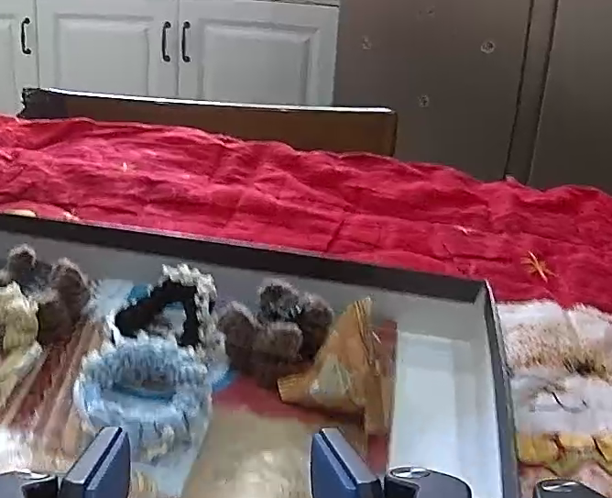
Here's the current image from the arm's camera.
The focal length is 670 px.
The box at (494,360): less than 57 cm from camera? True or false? true
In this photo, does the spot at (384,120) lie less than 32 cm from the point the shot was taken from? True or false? false
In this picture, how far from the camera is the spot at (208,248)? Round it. The camera is separated from the spot at (208,248) by 39 cm.
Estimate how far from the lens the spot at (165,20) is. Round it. Looking through the camera, the spot at (165,20) is about 177 cm away.
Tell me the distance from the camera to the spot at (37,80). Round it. The spot at (37,80) has a depth from the camera of 190 cm.
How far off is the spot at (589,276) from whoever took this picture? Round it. The camera sees the spot at (589,276) at a depth of 47 cm.
